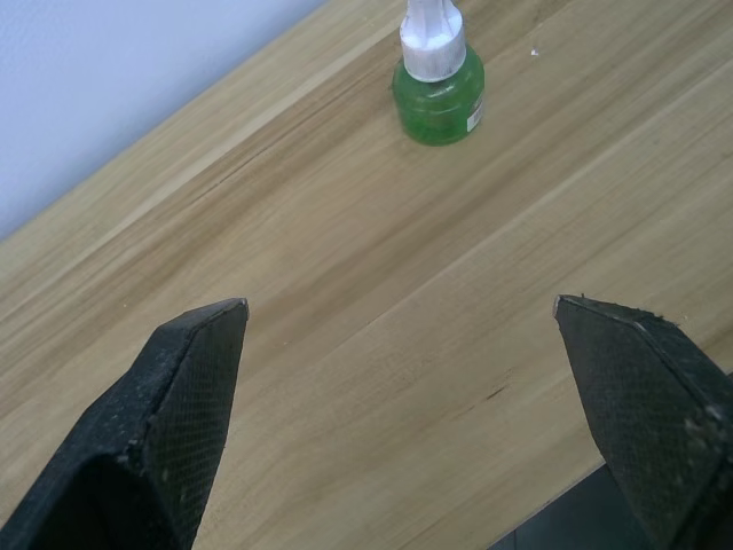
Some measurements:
Input: I'd like the distance from the camera to pixel <638, 366>. Answer in centimeters. Return JSON.
Output: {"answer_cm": 7.2}
Input: I'd like the distance from the camera to pixel <457, 260>. Answer in centimeters. Return JSON.
Output: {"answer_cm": 20.5}
Input: I'd like the distance from the camera to pixel <386, 401>. Answer in centimeters. Return JSON.
Output: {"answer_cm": 19.7}
Input: I'd like the distance from the camera to pixel <50, 266>. Answer in centimeters. Return JSON.
Output: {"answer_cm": 26.6}
Input: I'd like the distance from the camera to pixel <491, 471>. Answer in centimeters. Return JSON.
Output: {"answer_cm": 18.3}
